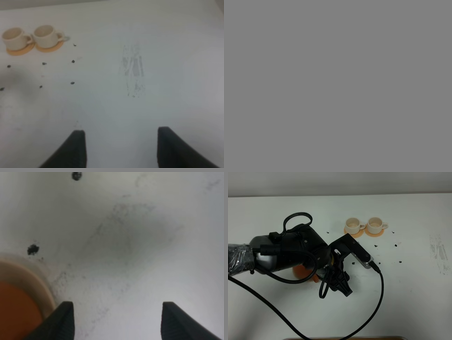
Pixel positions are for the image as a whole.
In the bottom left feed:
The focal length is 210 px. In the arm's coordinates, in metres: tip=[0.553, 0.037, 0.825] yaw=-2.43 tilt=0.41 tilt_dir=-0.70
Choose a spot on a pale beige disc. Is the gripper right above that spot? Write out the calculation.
Pale beige disc: pixel (44, 285)
Where the gripper would land: (122, 287)
Gap right in the picture ≈ -0.079 m
Gap up in the picture ≈ 0.002 m
Picture right, in the arm's axes = (cos(yaw), sin(yaw)) = (cos(-2.43), sin(-2.43)) = (-0.757, -0.653)
Picture up, in the arm's axes = (-sin(yaw), cos(yaw)) = (0.653, -0.757)
Move = gap right * picture right + gap up * picture up = -0.079 * (-0.757, -0.653) + 0.002 * (0.653, -0.757) = (0.061, 0.050) m
Target = tip + move = (0.553, 0.037) + (0.061, 0.050) = (0.614, 0.087) m
Distance to move = sqrt(0.061^2 + 0.050^2) = 0.079 m
Lined up (within 0.02 m)? 0.079 >= 0.02, so no
